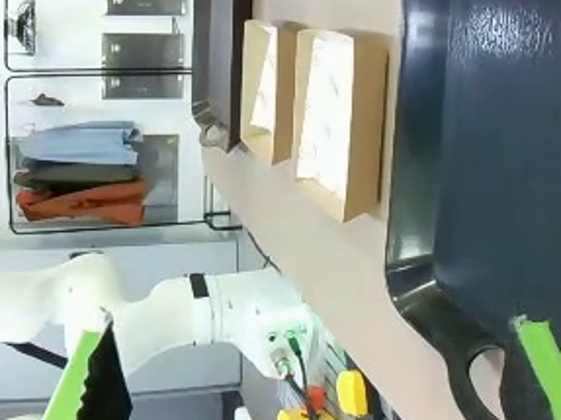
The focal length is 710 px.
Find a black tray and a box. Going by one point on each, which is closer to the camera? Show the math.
Black tray: at (223, 65), depth ~ 95.9 cm
Box: at (348, 192), depth ~ 55.3 cm
Compare the depths: 55.3 < 95.9
Closer: box
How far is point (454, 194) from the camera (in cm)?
43.3
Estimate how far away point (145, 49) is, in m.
4.667
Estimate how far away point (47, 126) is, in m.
4.524
